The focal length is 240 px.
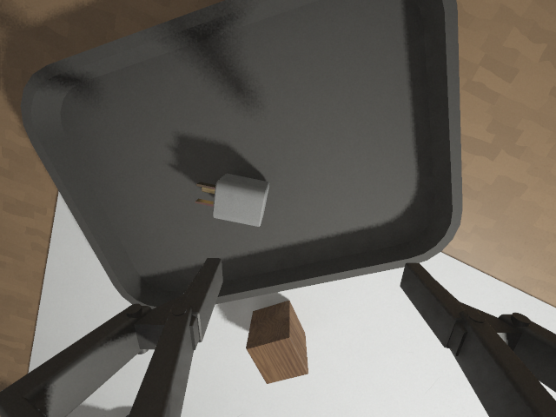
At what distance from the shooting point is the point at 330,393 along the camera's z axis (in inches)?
10.46

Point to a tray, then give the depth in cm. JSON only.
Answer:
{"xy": [273, 117], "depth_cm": 17.1}

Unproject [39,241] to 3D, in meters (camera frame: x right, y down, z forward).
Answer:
(-0.219, 0.030, 0.219)

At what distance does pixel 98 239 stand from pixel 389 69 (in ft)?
0.813

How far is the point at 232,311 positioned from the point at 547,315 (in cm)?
29.4

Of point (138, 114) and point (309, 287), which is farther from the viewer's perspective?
point (309, 287)

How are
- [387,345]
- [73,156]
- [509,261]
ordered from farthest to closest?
[387,345] > [509,261] > [73,156]

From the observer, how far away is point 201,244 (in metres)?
0.208

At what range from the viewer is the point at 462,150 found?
178 mm

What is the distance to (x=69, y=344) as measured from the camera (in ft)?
0.846

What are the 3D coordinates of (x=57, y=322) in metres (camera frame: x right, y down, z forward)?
(-0.230, 0.119, 0.248)

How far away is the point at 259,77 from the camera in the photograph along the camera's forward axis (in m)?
0.163

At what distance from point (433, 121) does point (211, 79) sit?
0.155 m

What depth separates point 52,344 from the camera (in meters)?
0.259

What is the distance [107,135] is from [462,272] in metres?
0.313

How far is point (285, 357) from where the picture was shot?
194 mm

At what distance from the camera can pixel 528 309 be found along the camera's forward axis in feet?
0.719

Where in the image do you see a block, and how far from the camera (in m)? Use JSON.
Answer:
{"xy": [277, 343], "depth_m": 0.189}

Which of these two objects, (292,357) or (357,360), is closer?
(292,357)

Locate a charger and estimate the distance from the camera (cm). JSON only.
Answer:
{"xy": [237, 199], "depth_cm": 15.8}
